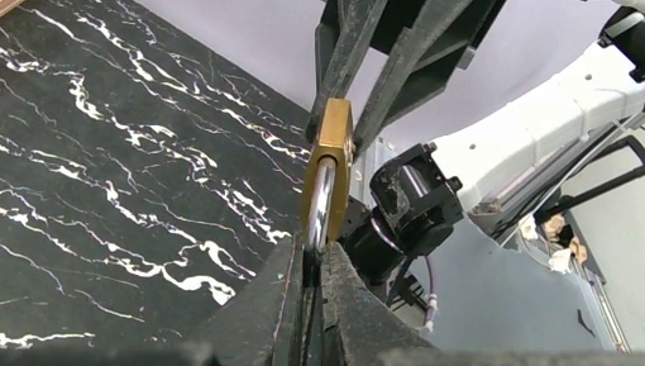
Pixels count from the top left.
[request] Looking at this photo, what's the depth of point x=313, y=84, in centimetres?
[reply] It's roughly 78.9 cm from the lens.
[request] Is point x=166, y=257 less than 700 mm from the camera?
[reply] Yes
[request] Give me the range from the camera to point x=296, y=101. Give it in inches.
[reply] 31.4 in, roughly.
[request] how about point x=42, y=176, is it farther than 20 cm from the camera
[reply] Yes
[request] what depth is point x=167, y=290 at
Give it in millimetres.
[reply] Estimated at 435 mm.
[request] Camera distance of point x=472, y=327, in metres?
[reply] Estimated at 0.656 m.
